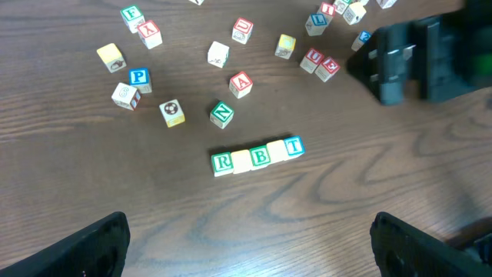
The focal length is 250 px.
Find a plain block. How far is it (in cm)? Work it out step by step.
Location: (171, 111)
Opposite edges: (167, 102), (177, 124)
Span in the image = sqrt((177 - 167)**2 + (124 - 102)**2) = 24 px
Real span ~ 3.8 cm
Distance = focal length * real span / span in the image = 250 * 3.8 / 24 = 39.6 cm
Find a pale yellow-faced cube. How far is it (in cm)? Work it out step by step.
Location: (240, 156)
Opposite edges: (240, 150), (243, 172)
Span in the image = sqrt((243 - 240)**2 + (172 - 150)**2) = 22 px
Real span ~ 3.4 cm
Distance = focal length * real span / span in the image = 250 * 3.4 / 22 = 38.6 cm
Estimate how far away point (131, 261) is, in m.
0.354
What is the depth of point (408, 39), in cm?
20.9
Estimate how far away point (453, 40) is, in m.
0.199
